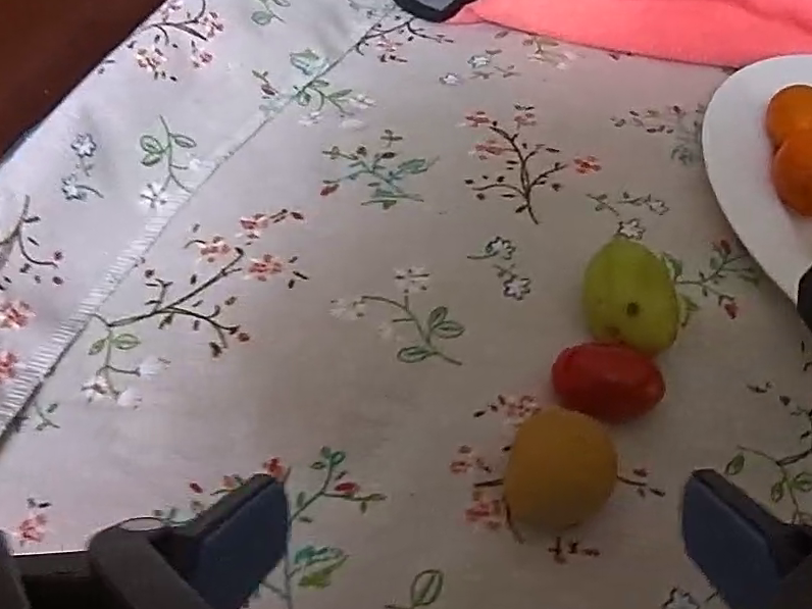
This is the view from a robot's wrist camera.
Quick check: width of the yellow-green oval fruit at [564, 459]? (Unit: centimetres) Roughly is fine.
Around 3 cm across.
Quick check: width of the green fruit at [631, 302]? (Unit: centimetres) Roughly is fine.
Around 3 cm across.
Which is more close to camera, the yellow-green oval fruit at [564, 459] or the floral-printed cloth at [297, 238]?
The yellow-green oval fruit is closer to the camera.
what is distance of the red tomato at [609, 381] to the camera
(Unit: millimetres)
Roughly 203 mm.
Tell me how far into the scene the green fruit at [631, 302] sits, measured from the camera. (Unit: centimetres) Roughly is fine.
21 cm.
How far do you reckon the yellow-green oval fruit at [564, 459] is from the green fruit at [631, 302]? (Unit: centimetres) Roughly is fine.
About 5 cm, straight-line.
